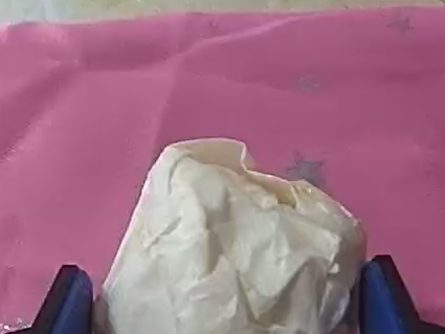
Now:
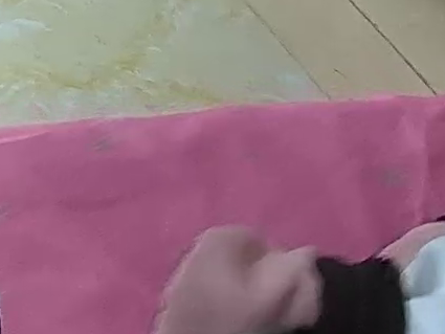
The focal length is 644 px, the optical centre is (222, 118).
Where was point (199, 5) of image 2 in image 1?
[299, 7]
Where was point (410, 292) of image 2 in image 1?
out of view
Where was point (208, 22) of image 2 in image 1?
hidden
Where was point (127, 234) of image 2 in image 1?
[439, 104]
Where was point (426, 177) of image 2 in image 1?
out of view
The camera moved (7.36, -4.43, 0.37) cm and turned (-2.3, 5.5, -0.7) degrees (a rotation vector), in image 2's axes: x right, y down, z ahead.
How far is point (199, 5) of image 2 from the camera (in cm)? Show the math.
In image 1: (299, 7)
Lens distortion: small
With the camera's turn undone = (299, 7) rotated by (2.3, -5.5, 0.7) degrees = (239, -18)
Disparity in x = 239 - 199 = 40 px
Pixels from centre = 239 - 222 = 17 px
Depth = (focal length * move right - pixels from centre * move ahead) / disparity = (644 * 7.36 - 17 * 0.37) / 40 = (4739.84 - 6.29) / 40 = 4733.55 / 40 = 118.3 cm
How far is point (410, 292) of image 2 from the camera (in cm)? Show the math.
In image 1: out of view, so can't triangulate
Estimated depth ~ 15.2 cm
